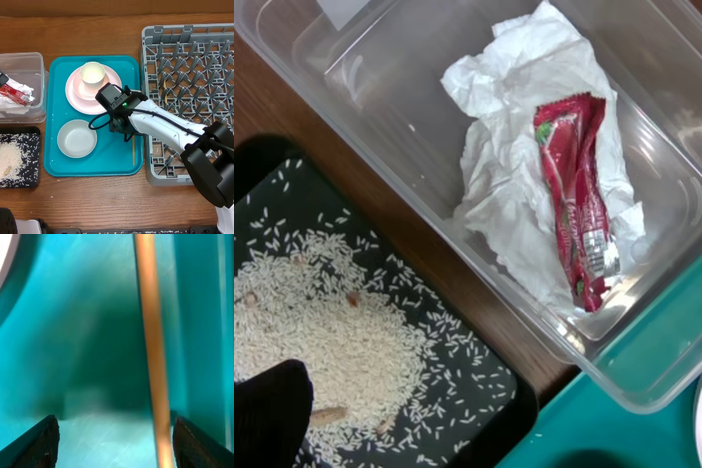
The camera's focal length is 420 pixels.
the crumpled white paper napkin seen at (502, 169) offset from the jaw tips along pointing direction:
0.20m
